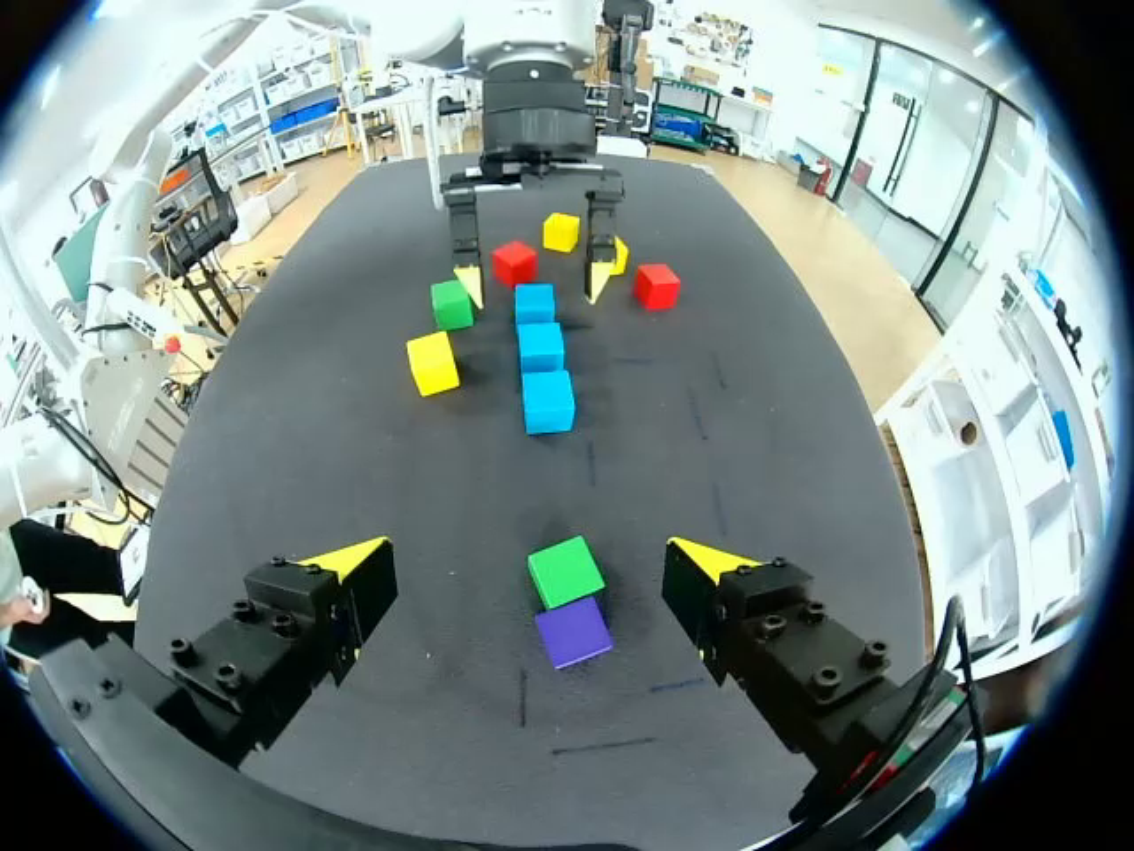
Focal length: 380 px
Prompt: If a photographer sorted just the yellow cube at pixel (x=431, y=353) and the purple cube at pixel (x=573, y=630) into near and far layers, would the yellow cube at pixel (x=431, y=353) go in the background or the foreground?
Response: the background

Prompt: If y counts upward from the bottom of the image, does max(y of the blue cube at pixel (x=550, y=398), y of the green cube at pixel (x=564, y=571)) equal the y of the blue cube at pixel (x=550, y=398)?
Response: yes

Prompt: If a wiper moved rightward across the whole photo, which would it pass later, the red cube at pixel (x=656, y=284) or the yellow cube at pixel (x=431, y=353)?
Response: the red cube

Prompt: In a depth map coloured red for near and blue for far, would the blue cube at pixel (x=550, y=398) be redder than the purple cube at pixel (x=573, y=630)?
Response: no

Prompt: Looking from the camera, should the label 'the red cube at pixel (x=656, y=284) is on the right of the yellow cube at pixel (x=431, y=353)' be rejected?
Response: no

